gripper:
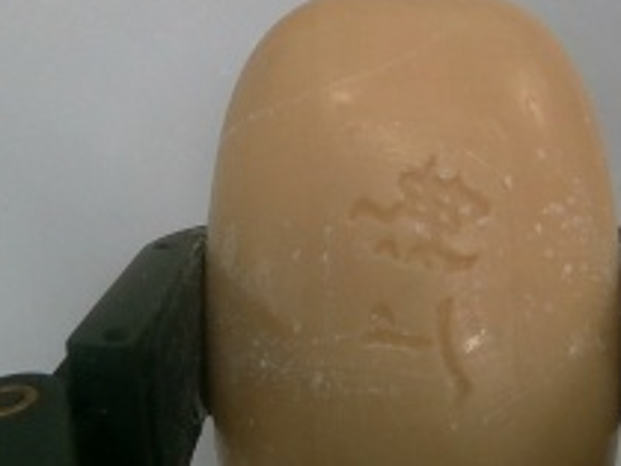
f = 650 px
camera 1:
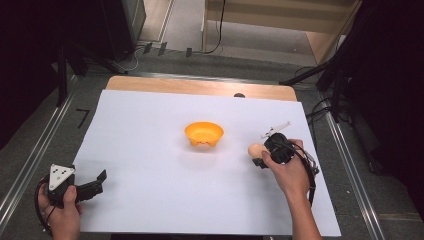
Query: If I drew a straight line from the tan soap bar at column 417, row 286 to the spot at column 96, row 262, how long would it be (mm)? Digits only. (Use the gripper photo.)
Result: 99
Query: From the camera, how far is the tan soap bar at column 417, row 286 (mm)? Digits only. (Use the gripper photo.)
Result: 67
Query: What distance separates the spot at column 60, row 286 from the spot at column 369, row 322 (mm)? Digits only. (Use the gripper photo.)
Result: 101
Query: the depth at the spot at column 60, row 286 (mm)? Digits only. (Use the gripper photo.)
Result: 147
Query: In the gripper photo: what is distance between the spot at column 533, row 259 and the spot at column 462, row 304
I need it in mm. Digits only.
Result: 9
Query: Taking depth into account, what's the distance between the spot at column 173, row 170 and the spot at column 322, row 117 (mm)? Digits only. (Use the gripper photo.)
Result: 83
